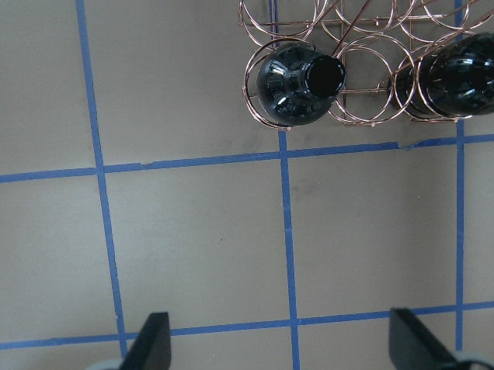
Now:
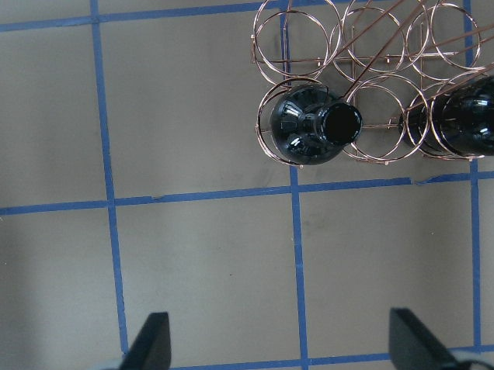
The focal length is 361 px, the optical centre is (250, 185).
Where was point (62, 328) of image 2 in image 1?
[56, 294]
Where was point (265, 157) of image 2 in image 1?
[253, 121]
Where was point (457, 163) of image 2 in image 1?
[444, 126]
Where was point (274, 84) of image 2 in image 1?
[261, 45]
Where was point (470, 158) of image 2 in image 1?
[456, 119]
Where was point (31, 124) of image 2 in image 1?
[15, 91]
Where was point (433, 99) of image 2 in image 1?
[420, 60]
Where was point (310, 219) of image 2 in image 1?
[299, 184]
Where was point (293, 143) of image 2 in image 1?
[280, 102]
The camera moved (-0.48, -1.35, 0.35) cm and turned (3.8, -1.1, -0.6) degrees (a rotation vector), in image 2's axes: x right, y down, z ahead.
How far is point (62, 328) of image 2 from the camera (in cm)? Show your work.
Match in image 1: (56, 294)
Lens distortion: small
Without the rotation = (56, 294) rotated by (-3.8, 1.1, 0.6) degrees = (59, 317)
Disparity in y = 317 − 328 = -11 px
Pixels from centre = 317 − 185 = 132 px
Depth = (focal length × move down − pixels from centre × move ahead) ÷ disparity = (361 × (-1.35) − 132 × 0.35) ÷ (-11) = (-487.35 − 46.2) ÷ (-11) = -533.55 ÷ (-11) = 48.5 cm
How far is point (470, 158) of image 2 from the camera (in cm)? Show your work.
Match in image 1: (456, 119)
Lens distortion: small
Without the rotation = (456, 119) rotated by (-3.8, 1.1, 0.6) degrees = (464, 145)
Disparity in y = 145 − 158 = -13 px
Pixels from centre = 145 − 185 = -40 px
Depth = (focal length × move down − pixels from centre × move ahead) ÷ disparity = (361 × (-1.35) − (-40) × 0.35) ÷ (-13) = (-487.35 − (-14)) ÷ (-13) = -473.35 ÷ (-13) = 36.4 cm
